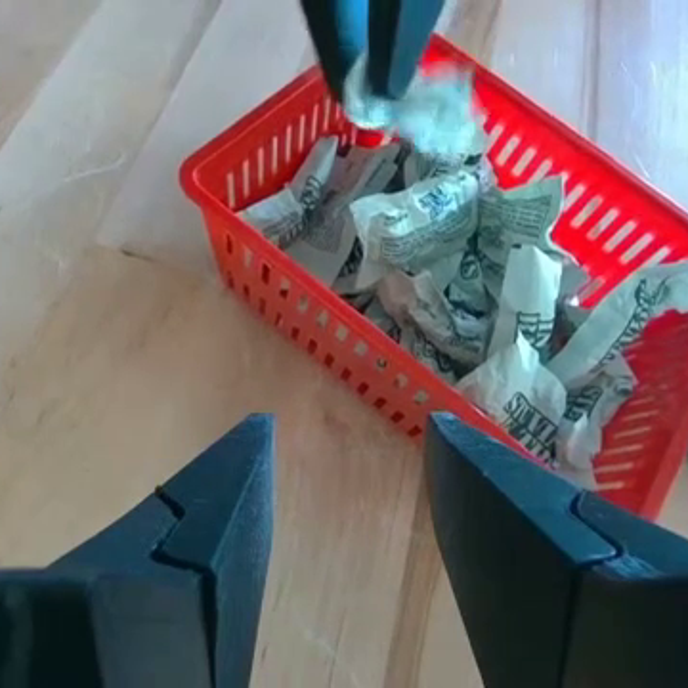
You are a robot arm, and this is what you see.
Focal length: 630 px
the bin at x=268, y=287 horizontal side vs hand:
Left
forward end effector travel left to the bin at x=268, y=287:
79 mm
